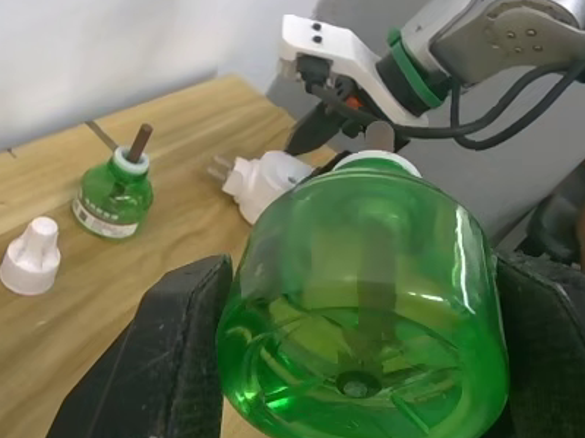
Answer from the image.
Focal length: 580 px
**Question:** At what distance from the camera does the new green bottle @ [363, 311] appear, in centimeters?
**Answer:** 7.7

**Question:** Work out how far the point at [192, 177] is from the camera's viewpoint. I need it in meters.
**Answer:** 0.437

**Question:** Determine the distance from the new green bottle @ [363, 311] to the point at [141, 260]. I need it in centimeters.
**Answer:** 29.8

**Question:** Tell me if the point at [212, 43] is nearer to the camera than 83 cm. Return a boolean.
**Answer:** true

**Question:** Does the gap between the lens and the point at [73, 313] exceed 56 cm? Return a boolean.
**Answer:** false

